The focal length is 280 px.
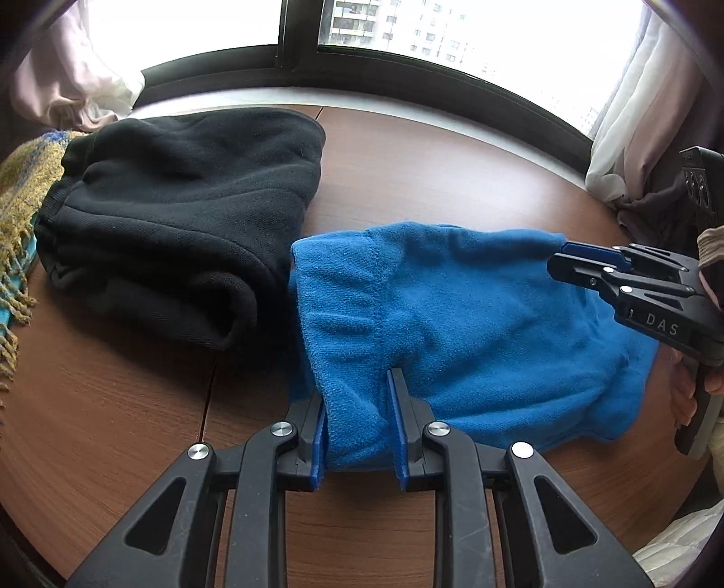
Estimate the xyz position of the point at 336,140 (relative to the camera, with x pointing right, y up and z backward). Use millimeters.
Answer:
(-26, 192, -280)

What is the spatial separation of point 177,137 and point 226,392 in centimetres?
17.5

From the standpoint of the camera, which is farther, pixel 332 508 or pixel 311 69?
pixel 311 69

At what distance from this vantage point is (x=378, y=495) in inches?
4.50

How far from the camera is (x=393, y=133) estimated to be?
0.315 m

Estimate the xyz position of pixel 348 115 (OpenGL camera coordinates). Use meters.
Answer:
(-0.016, 0.277, -0.334)

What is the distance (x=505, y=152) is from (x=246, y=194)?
1.442ft

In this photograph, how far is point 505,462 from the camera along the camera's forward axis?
0.064 meters

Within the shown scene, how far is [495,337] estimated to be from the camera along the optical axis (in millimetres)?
135

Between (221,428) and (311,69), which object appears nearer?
(221,428)

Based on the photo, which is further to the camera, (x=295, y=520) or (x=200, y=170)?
(x=200, y=170)

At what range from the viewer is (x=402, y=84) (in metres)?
0.390

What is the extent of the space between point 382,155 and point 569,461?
0.329 meters

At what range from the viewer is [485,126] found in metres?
0.429

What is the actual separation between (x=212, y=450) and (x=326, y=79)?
0.564 m

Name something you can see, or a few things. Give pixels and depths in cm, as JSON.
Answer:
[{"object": "blue fleece pants", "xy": [452, 316], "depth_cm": 13.2}]

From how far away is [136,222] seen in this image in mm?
104

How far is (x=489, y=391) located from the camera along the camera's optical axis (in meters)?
0.121
